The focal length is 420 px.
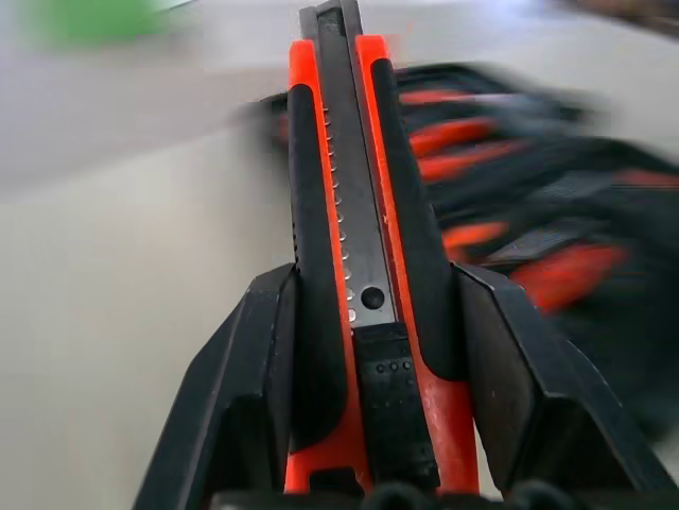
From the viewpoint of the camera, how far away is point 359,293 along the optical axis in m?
0.09

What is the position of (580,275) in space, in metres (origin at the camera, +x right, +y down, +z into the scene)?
(0.116, 0.009, 0.200)

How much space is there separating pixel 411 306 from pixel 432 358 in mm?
11

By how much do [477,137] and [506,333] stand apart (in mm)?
240

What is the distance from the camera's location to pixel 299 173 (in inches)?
4.25

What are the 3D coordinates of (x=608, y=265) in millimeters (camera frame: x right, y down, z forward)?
(134, 4, 207)

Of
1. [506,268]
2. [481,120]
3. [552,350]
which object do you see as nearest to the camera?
[552,350]

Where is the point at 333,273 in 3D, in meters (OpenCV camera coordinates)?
(-0.001, 0.004, 0.092)

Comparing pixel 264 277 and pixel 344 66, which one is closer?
pixel 264 277

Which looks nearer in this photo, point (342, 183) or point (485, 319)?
point (485, 319)

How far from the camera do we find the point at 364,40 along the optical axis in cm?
13.0

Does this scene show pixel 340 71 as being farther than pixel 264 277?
Yes

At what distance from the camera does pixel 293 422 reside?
76 millimetres

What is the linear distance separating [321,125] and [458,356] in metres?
0.07

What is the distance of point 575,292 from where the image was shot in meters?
0.19

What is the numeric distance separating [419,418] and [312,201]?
0.06 meters

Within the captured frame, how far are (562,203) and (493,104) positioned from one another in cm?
11.3

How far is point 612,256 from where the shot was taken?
21.1cm

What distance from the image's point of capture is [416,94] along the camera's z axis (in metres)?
0.31

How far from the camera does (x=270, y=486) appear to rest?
0.06 metres

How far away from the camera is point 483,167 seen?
253 millimetres

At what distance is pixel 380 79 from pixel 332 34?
0.03 m

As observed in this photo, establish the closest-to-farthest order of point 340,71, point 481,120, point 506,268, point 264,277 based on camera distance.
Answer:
point 264,277 → point 340,71 → point 506,268 → point 481,120
